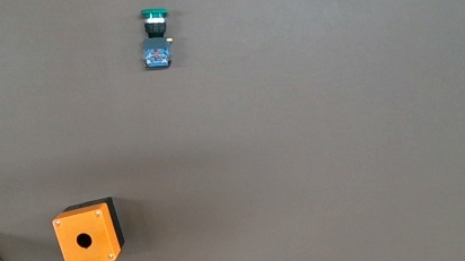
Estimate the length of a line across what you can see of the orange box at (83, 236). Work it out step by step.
Physical size ≈ 8.5 cm
Edge pixels: (59, 243), (118, 226)
Apparent size = √((118 - 59)² + (243 - 226)²) = 61 px
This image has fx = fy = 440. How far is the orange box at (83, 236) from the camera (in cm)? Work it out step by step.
Distance from the camera = focal length × physical size / apparent size = 440 × 8.5 / 61 = 61.3 cm
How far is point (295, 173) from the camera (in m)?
0.646
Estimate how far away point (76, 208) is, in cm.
64.7
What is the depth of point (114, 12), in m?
0.612
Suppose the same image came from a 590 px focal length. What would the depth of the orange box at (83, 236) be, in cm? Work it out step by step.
Distance from the camera = focal length × physical size / apparent size = 590 × 8.5 / 61 = 82.2 cm
